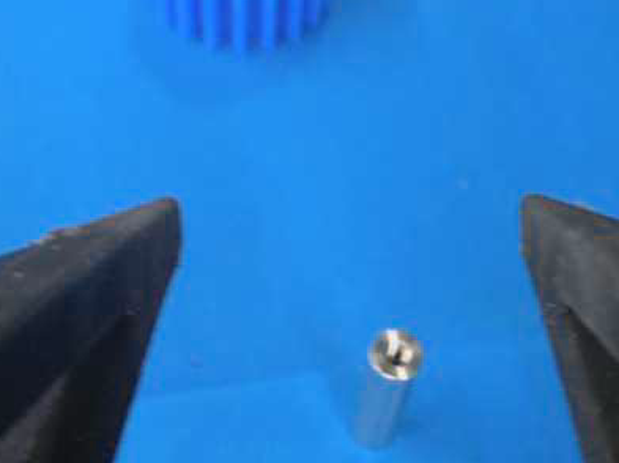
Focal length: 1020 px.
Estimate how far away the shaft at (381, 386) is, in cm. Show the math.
Actual size: about 1.0 cm
Edge pixels: (365, 380), (406, 396)
Size in pixels = sqrt((406 - 365)^2 + (396 - 380)^2) = 44 px
Distance = focal length * actual size / size in pixels = 1020 * 1.0 / 44 = 23.2 cm
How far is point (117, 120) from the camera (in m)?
0.315
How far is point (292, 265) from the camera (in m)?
0.291
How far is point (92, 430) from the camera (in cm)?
12.4
